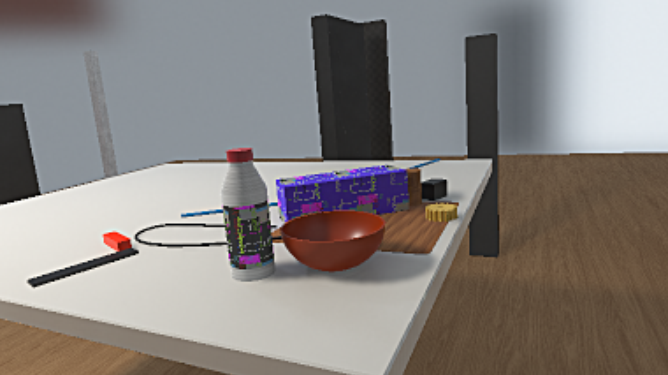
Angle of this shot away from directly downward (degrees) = 78
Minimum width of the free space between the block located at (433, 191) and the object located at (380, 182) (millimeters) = 51
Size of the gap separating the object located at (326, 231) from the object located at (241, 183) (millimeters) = 10
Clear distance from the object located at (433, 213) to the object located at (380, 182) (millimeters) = 46
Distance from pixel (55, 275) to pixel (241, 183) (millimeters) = 290
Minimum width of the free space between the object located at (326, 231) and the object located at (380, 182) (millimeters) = 104
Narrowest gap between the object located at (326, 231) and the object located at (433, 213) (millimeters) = 146
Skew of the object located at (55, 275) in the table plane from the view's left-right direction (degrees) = 49
